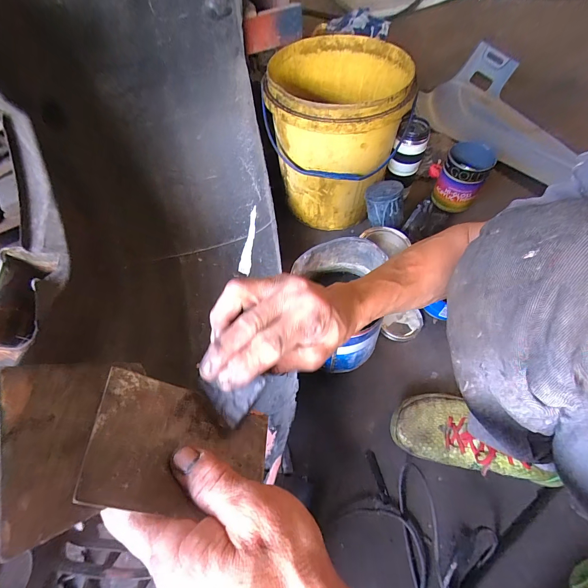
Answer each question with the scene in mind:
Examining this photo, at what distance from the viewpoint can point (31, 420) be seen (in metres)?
0.191

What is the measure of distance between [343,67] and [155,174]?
0.461 m

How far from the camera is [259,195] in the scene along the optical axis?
689mm

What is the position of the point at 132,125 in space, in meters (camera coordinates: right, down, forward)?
(-0.305, -0.319, 0.597)

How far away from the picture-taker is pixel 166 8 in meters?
0.502

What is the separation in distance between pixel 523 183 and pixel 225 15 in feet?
2.631

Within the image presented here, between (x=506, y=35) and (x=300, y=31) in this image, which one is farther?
(x=506, y=35)

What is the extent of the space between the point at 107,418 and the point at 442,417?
0.492 meters

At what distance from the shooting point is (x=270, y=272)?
0.651 meters

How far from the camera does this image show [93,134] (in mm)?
571

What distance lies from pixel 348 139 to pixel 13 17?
0.486 m

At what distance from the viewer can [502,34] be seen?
3.475 ft

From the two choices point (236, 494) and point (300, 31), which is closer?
point (236, 494)

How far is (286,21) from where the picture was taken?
58.6 centimetres

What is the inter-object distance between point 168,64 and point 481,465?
2.733 ft

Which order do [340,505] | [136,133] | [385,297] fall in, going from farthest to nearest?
[136,133] > [340,505] > [385,297]

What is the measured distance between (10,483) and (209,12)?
2.230 ft

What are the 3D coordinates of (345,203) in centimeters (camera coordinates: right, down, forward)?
(11.4, -20.0, 69.6)

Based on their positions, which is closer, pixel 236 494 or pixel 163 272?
pixel 236 494

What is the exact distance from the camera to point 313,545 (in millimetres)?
161

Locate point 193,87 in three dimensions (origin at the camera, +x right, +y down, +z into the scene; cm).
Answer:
(-19.1, -39.4, 60.1)

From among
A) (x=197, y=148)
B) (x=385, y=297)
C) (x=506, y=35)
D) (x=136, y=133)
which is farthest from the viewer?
(x=506, y=35)

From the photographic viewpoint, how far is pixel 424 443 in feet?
1.607
